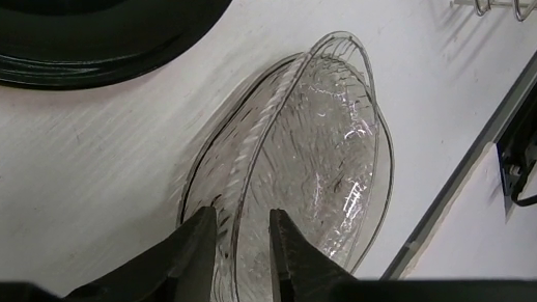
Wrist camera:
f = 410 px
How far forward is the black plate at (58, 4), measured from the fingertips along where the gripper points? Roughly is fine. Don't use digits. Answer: four centimetres
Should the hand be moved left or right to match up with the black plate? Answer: left
